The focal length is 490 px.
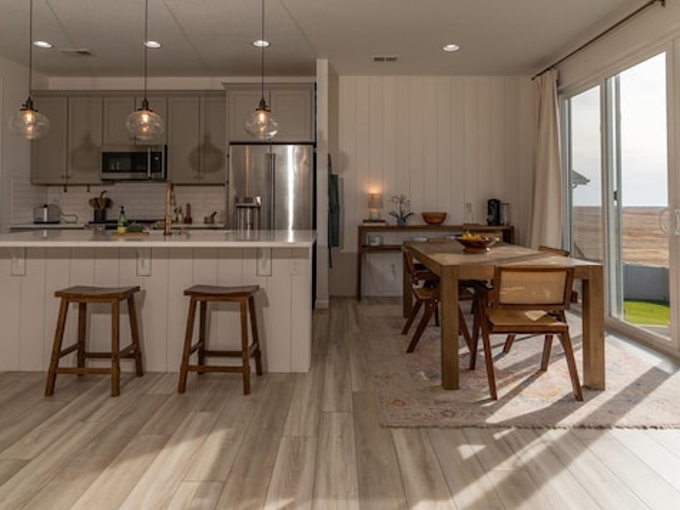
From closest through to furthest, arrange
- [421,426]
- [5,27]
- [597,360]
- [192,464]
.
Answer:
[192,464] < [421,426] < [597,360] < [5,27]

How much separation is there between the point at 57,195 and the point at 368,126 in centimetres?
394

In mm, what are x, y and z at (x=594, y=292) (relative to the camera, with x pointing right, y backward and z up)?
(1468, -2829, -217)

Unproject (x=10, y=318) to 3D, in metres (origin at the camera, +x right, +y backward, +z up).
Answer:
(-2.19, -3.21, -0.42)

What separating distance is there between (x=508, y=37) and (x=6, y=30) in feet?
15.3

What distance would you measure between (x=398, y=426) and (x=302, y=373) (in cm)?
99

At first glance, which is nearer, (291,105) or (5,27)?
(5,27)

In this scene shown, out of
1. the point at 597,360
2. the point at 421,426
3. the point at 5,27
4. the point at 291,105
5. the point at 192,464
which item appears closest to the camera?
the point at 192,464

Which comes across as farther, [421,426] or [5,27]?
[5,27]

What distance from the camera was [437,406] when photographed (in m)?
2.62

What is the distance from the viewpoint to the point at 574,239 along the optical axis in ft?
17.0

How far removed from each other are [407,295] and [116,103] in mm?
4045

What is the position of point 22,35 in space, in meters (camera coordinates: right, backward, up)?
(-2.97, -4.44, 2.05)

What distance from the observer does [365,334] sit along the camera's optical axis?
4.23 m

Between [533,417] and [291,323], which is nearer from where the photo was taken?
[533,417]

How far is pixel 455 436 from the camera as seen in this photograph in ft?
7.50

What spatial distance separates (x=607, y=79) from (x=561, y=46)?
75cm

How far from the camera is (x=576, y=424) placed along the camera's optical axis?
239 centimetres

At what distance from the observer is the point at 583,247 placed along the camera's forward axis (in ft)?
16.4

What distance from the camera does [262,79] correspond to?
5.79 m

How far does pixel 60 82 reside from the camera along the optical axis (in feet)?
19.5

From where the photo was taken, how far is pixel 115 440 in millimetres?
2222

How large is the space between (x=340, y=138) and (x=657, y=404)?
4.38 m
